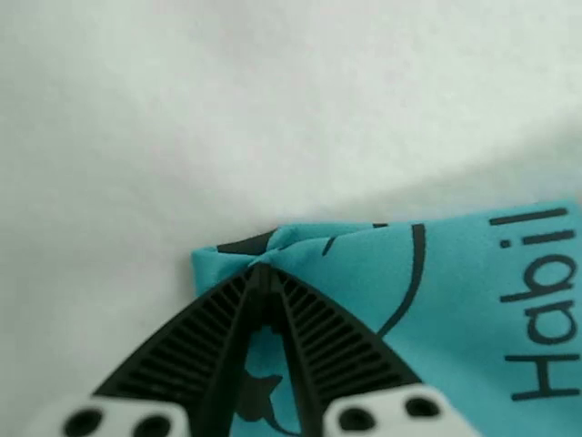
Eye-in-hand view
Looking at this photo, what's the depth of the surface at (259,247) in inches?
About 5.0 inches.
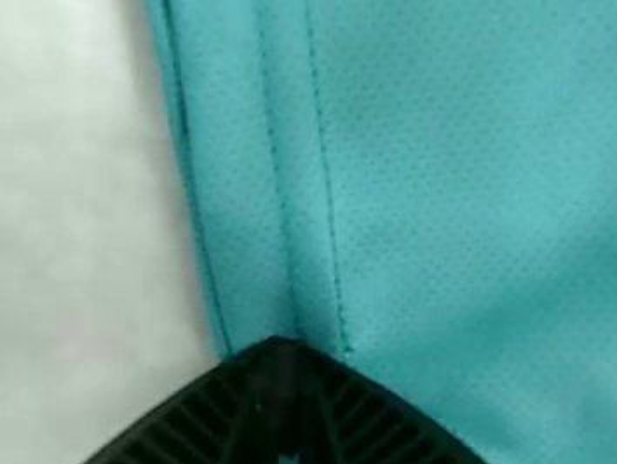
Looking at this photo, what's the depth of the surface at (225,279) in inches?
About 4.7 inches.
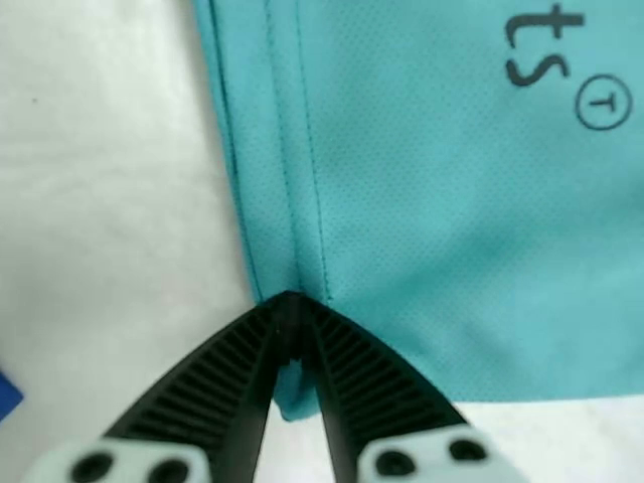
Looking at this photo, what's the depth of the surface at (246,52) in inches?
About 4.2 inches.
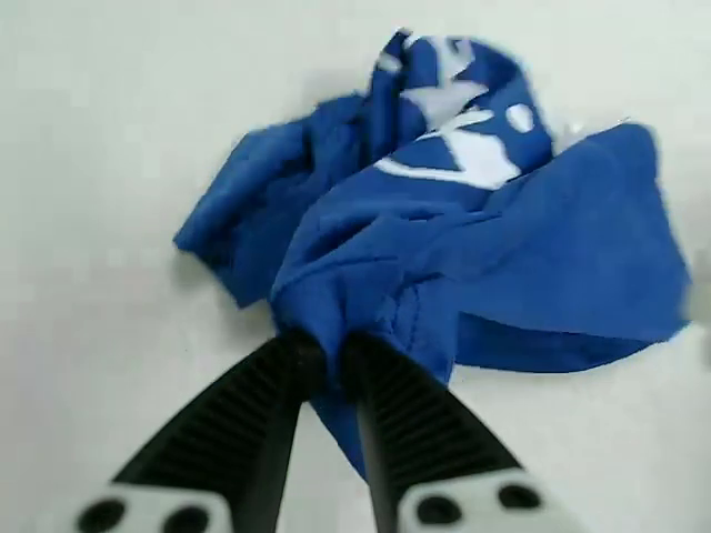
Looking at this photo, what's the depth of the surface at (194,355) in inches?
About 10.3 inches.
